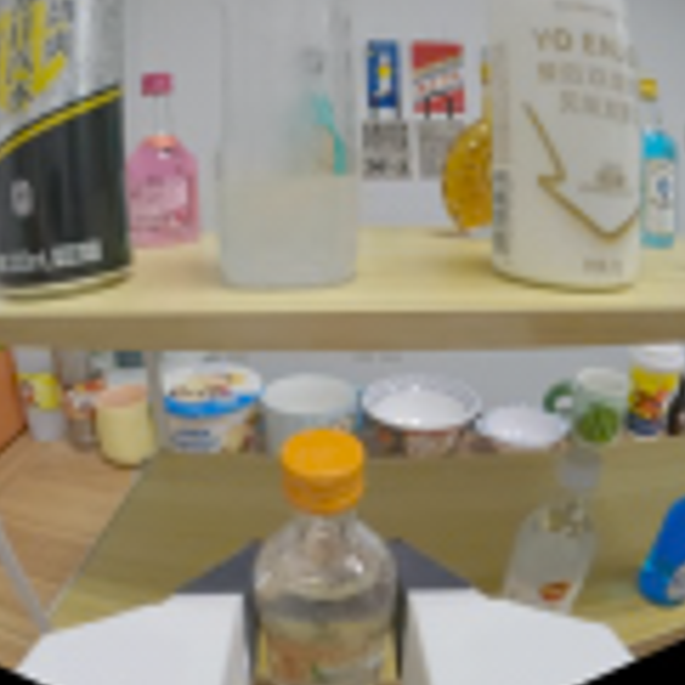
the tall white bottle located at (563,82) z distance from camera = 0.12 m.
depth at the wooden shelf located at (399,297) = 0.13 m.
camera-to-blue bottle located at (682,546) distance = 0.18 m.
